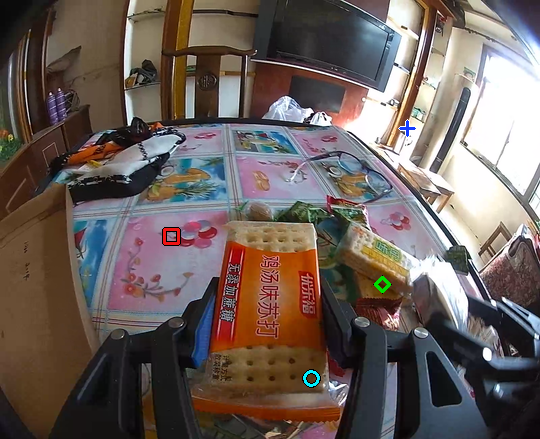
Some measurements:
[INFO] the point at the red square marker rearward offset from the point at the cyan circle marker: 137 mm
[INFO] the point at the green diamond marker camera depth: 174 mm
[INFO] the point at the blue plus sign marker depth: 1780 mm
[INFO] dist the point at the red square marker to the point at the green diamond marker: 224 mm
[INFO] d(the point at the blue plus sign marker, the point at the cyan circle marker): 2599 mm
